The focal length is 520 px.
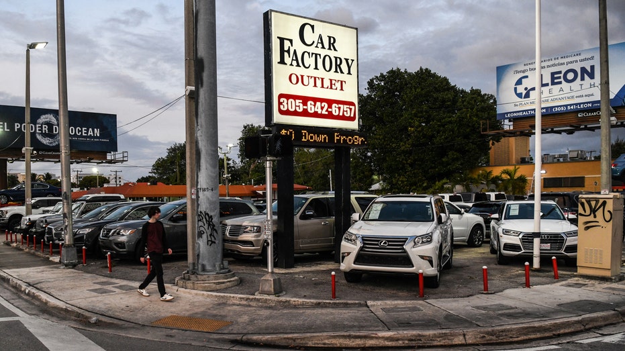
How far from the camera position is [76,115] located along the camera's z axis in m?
51.5

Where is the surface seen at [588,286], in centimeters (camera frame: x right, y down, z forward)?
(538, 217, 1008)

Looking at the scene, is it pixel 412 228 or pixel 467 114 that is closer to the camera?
pixel 412 228

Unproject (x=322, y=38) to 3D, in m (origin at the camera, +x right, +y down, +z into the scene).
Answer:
(0.25, -3.43, 12.95)

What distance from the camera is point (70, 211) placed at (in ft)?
47.0

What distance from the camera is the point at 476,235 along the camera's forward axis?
59.8 ft

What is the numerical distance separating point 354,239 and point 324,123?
3.92 m

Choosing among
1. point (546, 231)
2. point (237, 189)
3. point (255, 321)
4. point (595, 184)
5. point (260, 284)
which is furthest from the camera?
point (237, 189)

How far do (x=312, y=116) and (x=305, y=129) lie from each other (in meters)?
0.49

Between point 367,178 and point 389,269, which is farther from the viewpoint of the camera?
point 367,178

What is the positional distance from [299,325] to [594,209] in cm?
713

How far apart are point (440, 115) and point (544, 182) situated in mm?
10457

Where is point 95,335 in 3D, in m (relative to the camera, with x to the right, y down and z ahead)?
(-3.10, 2.28, 7.39)

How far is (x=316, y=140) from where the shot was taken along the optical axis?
12539mm

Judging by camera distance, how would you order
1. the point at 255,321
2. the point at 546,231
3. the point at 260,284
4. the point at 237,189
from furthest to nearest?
1. the point at 237,189
2. the point at 546,231
3. the point at 260,284
4. the point at 255,321

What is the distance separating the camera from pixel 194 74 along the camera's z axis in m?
10.8

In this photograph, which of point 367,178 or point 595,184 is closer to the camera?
point 595,184

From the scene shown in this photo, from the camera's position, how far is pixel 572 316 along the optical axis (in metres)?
7.83

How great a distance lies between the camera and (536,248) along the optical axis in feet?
39.4

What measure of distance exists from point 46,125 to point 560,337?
51.1 metres

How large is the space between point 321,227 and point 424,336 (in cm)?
706

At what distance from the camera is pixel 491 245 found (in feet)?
52.5

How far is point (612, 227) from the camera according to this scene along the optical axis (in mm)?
10664
